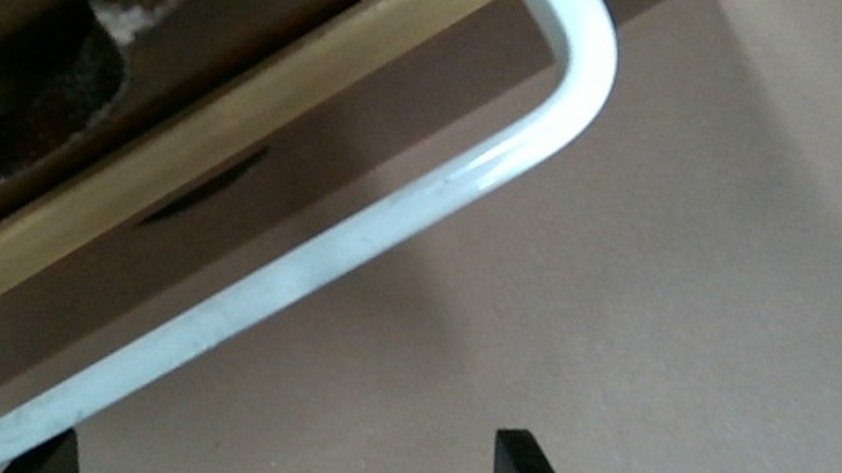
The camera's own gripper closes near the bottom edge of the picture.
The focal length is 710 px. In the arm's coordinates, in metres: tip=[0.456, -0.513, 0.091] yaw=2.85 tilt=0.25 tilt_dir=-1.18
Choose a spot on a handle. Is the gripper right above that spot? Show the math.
Handle: pixel (287, 285)
Going straight down, the gripper lands at: (346, 395)
Error right in the picture ≈ 0.013 m, after correcting for the viewing angle (in raw pixels, the point is left of the landing spot)
Error up in the picture ≈ 0.043 m
Picture right, in the arm's axes = (cos(yaw), sin(yaw)) = (cos(2.85), sin(2.85)) = (-0.958, 0.287)
Picture up, in the arm's axes = (-sin(yaw), cos(yaw)) = (-0.287, -0.958)
Move = error right × picture right + error up × picture up = 0.013 × (-0.958, 0.287) + 0.043 × (-0.287, -0.958) = (-0.025, -0.037) m
Goal = tip + move = (0.456, -0.513) + (-0.025, -0.037) = (0.431, -0.550) m
Distance to move = √((-0.025)² + (-0.037)²) = 0.045 m
Lined up (within 0.02 m)? 0.045 ≥ 0.02, so no
